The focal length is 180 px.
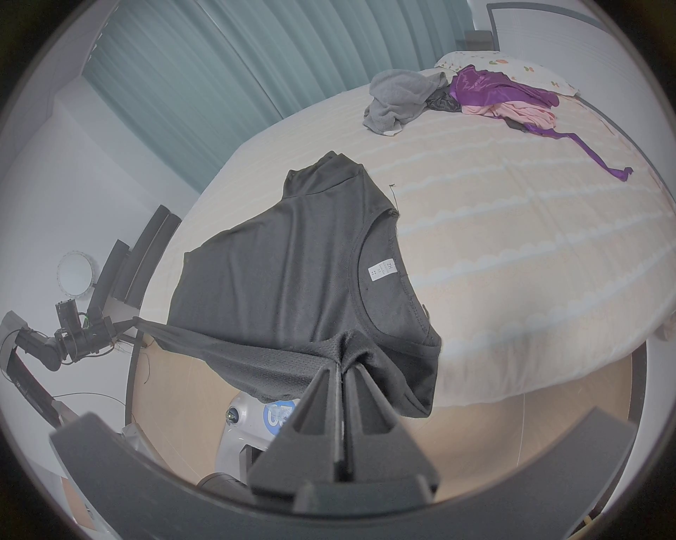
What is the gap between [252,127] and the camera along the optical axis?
1.370 m

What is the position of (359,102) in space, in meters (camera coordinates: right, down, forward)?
(0.091, -0.695, 0.587)

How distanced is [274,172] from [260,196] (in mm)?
106

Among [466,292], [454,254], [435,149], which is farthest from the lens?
[435,149]

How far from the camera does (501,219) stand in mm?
178

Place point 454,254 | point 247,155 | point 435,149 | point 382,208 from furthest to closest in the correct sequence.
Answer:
point 247,155 → point 435,149 → point 382,208 → point 454,254

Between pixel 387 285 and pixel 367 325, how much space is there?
50 mm

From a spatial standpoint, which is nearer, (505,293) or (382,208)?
(505,293)

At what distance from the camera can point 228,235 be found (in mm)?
410

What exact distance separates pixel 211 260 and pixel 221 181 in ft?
2.147

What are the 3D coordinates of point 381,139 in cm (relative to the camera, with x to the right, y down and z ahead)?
(10.3, -30.3, 36.2)

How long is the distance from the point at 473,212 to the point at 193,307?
21.71 inches

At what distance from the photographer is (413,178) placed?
0.267 metres

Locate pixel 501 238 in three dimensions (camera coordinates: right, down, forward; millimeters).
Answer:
(194, -37, 169)

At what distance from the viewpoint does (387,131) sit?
355mm

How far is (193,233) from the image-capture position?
0.596 metres

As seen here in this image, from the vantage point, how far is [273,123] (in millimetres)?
1338

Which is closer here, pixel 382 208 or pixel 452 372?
pixel 452 372

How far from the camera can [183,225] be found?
0.758 metres

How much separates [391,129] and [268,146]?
64.6 cm

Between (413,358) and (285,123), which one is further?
(285,123)

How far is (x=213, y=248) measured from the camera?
1.391 ft

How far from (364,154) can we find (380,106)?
14.5 cm
